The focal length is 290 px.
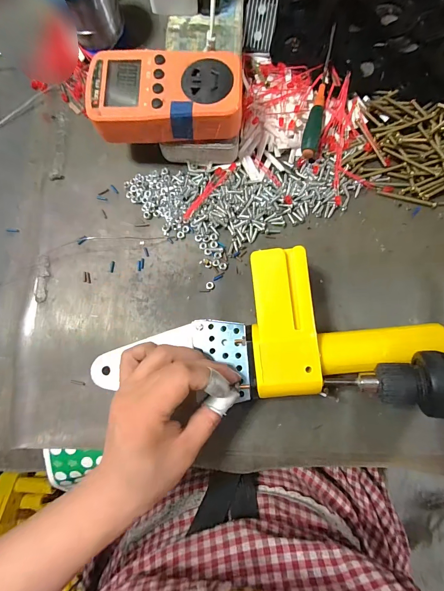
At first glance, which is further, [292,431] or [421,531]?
[421,531]

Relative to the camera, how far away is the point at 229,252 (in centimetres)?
28.1

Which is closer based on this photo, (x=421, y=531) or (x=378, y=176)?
(x=378, y=176)

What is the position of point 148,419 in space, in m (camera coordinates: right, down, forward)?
(-0.045, 0.076, 0.180)

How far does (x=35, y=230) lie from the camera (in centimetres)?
28.9

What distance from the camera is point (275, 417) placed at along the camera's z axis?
260 millimetres

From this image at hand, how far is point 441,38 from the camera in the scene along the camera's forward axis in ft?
1.010

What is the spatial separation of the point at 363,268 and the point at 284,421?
0.526 feet

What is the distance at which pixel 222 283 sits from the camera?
277 millimetres

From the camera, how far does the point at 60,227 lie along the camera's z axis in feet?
0.955

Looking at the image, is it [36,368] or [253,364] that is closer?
[253,364]

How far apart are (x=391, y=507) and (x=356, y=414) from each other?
0.630ft

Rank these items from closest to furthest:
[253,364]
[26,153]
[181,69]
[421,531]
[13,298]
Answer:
[253,364] → [181,69] → [13,298] → [26,153] → [421,531]

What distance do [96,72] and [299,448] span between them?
36.3cm

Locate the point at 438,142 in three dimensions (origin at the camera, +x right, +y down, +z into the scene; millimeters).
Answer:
(207, -147, 282)

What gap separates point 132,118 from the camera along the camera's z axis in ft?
0.793

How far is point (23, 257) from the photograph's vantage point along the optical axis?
281 mm

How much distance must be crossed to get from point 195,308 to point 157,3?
296 mm

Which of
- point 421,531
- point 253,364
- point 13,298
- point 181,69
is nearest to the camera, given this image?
point 253,364

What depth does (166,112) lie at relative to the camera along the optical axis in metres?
0.237

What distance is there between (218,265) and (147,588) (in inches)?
9.45

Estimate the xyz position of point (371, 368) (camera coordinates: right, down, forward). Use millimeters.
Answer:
(108, 53, 213)

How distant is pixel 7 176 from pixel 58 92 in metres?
0.105
